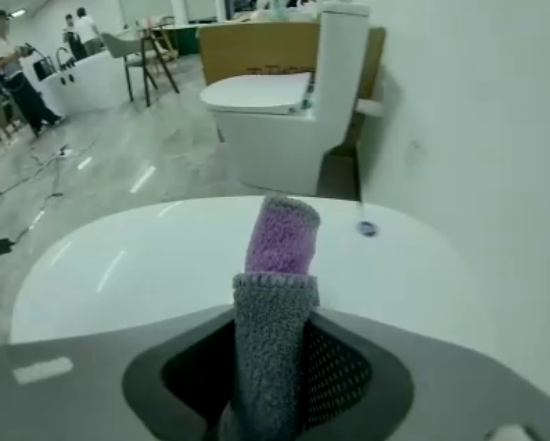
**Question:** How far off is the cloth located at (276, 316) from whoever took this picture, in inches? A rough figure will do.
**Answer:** 3 in.

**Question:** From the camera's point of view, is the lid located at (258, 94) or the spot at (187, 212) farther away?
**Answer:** The lid located at (258, 94) sits farther back.

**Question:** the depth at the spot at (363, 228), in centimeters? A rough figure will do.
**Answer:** That's 21 cm.

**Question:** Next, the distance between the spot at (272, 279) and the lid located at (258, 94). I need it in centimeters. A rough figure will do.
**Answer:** That's roughly 77 cm.

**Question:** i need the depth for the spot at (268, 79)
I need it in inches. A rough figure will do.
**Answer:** Somewhere near 31 in.

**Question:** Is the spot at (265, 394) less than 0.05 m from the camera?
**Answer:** no

